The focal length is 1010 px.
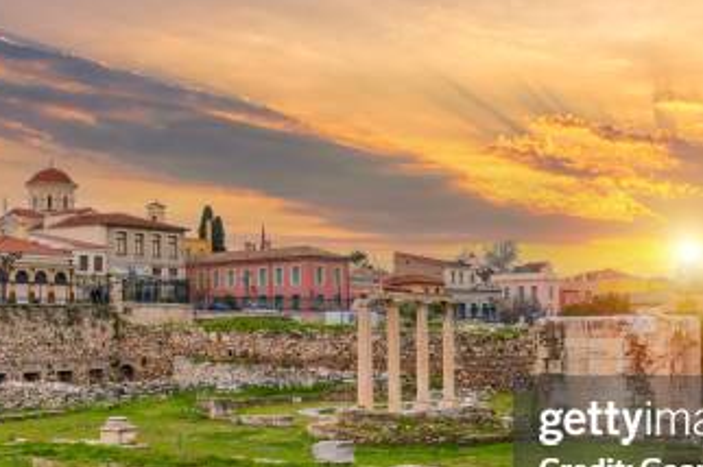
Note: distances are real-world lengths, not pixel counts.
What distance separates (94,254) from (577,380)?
160 ft

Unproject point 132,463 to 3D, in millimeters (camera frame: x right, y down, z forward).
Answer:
(-5034, 5298, 23218)

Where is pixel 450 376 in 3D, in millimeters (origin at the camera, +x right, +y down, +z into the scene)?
(3518, 5069, 35521)

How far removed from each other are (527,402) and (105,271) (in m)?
45.0

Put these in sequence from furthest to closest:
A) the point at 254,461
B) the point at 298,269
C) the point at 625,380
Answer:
the point at 298,269
the point at 625,380
the point at 254,461

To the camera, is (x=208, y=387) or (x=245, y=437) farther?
(x=208, y=387)

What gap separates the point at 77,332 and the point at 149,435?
22.4 metres

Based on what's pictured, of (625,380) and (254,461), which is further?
(625,380)

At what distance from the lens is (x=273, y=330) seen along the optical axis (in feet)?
169

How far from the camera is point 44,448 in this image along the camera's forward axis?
25.5 m

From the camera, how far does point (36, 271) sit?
230ft

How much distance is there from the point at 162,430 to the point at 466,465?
35.8ft

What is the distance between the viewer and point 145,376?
5323 cm

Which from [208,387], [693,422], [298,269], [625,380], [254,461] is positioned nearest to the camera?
[254,461]

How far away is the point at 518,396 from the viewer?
43.4m

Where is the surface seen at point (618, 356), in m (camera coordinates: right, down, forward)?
(9.95, 4.59, 37.13)

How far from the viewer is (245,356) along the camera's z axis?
169ft

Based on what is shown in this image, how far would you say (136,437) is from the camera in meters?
28.6

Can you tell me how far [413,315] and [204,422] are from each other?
73.9ft

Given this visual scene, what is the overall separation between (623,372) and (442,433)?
10.3 metres

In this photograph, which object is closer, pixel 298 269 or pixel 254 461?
pixel 254 461

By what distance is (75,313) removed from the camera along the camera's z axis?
5112 cm

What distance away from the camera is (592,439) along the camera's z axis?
30.3 metres
